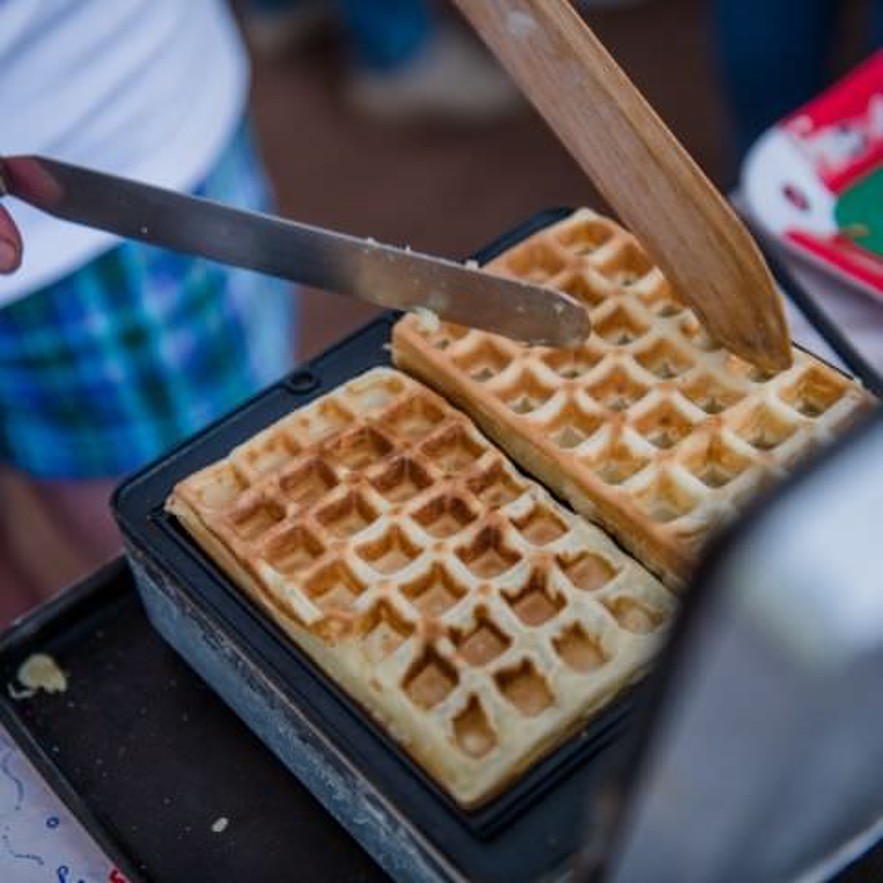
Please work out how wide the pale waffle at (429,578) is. ~9.7 cm
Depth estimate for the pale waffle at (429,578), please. ~74.1 cm
